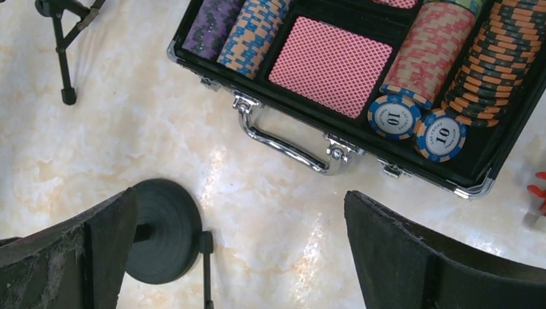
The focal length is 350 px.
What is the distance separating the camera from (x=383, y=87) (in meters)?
0.269

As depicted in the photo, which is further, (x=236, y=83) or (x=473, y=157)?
(x=236, y=83)

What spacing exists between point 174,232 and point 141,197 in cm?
5.5

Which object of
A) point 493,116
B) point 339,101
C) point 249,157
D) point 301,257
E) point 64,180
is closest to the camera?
point 493,116

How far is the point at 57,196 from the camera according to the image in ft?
1.387

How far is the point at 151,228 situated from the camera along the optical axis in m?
0.350

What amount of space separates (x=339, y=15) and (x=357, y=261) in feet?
0.791

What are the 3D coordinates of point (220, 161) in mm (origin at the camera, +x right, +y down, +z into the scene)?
(-54, 7, 352)

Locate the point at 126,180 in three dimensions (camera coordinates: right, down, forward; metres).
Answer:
(-0.168, 0.030, 0.389)

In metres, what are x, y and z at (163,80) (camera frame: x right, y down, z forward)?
(-0.124, -0.083, 0.385)

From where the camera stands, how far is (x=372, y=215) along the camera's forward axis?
120 mm

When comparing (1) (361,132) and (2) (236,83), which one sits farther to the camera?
(2) (236,83)

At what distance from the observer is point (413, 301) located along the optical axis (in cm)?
9.1

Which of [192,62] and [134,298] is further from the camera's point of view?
[134,298]

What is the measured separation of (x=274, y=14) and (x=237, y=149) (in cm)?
13.0

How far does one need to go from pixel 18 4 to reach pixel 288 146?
47.8 centimetres

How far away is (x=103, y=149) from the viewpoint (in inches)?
15.92

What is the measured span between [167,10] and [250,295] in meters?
0.322

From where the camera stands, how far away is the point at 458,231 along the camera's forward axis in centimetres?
27.9

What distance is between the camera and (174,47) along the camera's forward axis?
33.9 cm

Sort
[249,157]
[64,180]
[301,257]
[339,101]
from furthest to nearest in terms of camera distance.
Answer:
[64,180]
[249,157]
[301,257]
[339,101]

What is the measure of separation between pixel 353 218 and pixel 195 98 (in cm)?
26.9

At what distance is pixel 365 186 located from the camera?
305mm
